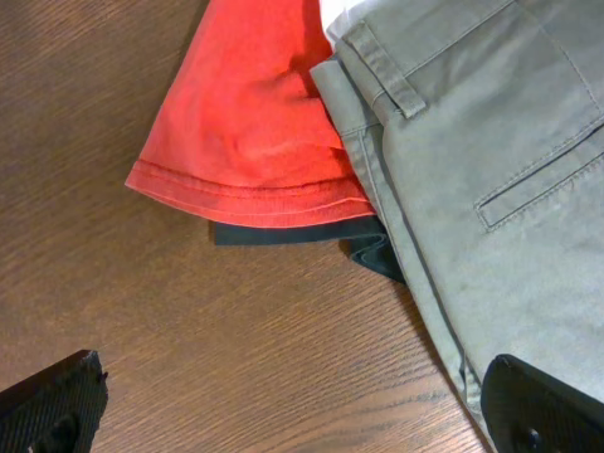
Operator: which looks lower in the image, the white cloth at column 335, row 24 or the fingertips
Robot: the fingertips
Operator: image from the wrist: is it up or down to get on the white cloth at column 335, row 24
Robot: up
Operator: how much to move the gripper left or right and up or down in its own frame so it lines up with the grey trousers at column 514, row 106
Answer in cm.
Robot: 10.0 centimetres to the right; 4.4 centimetres up
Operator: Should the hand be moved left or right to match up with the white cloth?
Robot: right
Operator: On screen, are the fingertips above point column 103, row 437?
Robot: yes
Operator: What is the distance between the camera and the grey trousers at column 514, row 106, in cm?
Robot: 18.5 centimetres
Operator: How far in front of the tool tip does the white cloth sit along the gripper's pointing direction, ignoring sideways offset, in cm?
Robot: 15.3 centimetres
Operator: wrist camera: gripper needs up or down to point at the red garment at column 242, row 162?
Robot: up
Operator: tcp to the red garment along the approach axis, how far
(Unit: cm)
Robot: 14.0 centimetres
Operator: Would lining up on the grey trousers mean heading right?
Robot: yes
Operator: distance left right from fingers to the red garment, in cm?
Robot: 2.8 centimetres to the left
